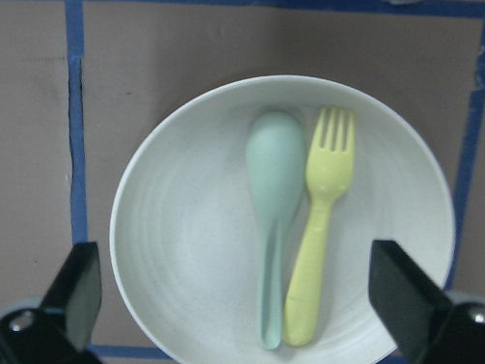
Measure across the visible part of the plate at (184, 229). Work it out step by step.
True span ~ 19.6 cm
Opposite edges: (111, 224), (453, 224)
Span in pixels = 453 - 111 = 342 px
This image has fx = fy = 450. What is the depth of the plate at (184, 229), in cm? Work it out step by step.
Distance from the camera = focal length * true span / span in pixels = 450 * 19.6 / 342 = 25.8 cm
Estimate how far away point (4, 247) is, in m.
0.292
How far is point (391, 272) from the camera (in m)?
0.126
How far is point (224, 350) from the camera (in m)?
0.292
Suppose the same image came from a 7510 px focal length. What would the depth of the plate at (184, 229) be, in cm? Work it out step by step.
Distance from the camera = focal length * true span / span in pixels = 7510 * 19.6 / 342 = 430.4 cm
